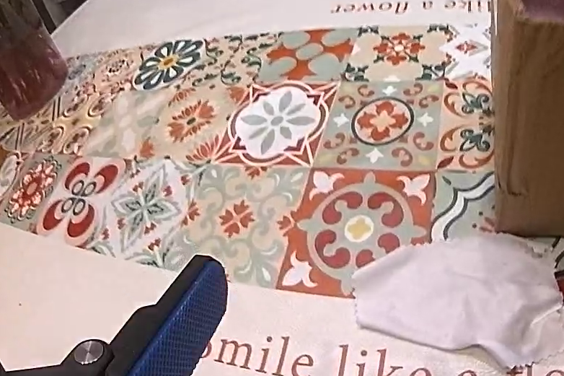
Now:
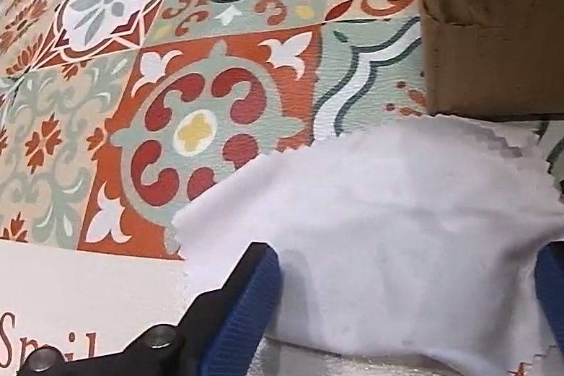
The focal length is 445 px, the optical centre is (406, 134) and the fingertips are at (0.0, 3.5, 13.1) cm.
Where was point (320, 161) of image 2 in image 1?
[435, 252]
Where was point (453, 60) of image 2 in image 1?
[511, 208]
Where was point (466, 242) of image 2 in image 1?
[507, 297]
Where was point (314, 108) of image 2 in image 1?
[431, 222]
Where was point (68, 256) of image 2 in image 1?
[268, 292]
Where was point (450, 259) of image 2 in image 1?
[498, 305]
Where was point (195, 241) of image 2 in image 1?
[362, 289]
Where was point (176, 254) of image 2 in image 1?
[349, 295]
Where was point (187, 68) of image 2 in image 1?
[349, 187]
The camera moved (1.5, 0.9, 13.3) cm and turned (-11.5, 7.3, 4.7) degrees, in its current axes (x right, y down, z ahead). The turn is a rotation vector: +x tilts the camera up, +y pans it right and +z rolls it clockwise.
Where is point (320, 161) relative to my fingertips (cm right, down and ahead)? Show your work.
Match in image 1: (435, 252)
Lens distortion: small
Corrected for the turn = (435, 252) rotated by (11.5, -7.3, -4.7) degrees = (384, 160)
Disparity in x = 384 - 320 = 64 px
Pixels from centre = 384 - 406 = -22 px
Depth = (focal length × move right - pixels from centre × move ahead) / disparity = (445 × 1.5 - (-22) × 13.3) / 64 = (667.5 - (-292.6)) / 64 = 960.1 / 64 = 15.0 cm
Right of the camera = (x - centre x) × depth / focal length = (320 - 406) × 15.0 / 445 = -2.9 cm
Down from the camera = (y - centre y) × depth / focal length = (161 - 134) × 15.0 / 445 = 0.9 cm
From the fingertips = (right, down, depth) - fingertips = (-2.9, 0.9, 15.0) - (0.0, 3.5, 13.1) = (-2.9, -2.6, 1.9) cm
Between the fingers? no
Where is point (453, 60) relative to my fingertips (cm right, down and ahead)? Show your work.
Match in image 1: (511, 208)
Lens distortion: too large to triangulate
Depth by eye ≈ 12.0 cm
Right of the camera = (x - centre x) × depth / focal length = (453 - 406) × 12.0 / 445 = 1.3 cm
Down from the camera = (y - centre y) × depth / focal length = (60 - 134) × 12.0 / 445 = -2.0 cm
From the fingertips = (right, down, depth) - fingertips = (1.3, -2.0, 12.0) - (0.0, 3.5, 13.1) = (1.3, -5.5, -1.1) cm
Between the fingers? no
